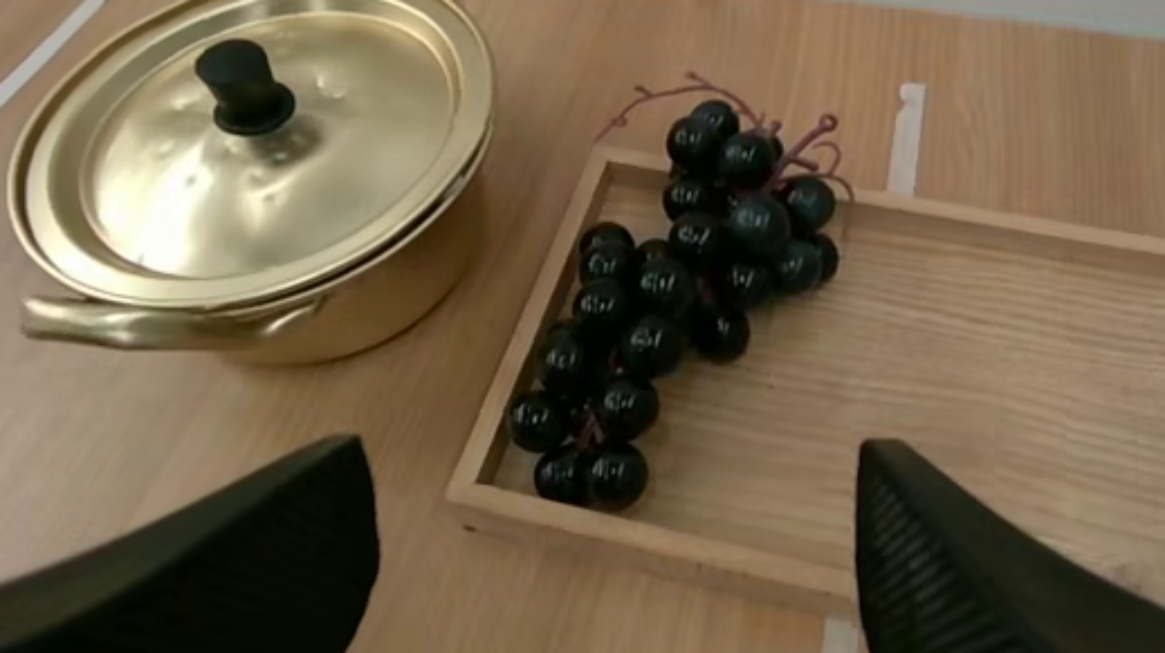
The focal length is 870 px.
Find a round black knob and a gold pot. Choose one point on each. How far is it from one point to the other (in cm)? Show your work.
Round black knob: pixel (254, 104), depth ~ 30.1 cm
Gold pot: pixel (245, 182), depth ~ 29.4 cm
Difference in the image plane ~ 2.8 cm
Depth difference = 30.1 - 29.4 = 0.7 cm
Straight-line distance = sqrt(difference in the image plane**2 + depth difference**2) = sqrt(2.8**2 + 0.7**2) = 2.9 cm
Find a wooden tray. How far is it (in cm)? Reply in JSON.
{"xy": [1069, 366], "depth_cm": 31.8}
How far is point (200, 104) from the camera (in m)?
0.32
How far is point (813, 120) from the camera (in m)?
0.41
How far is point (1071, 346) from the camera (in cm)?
32.3
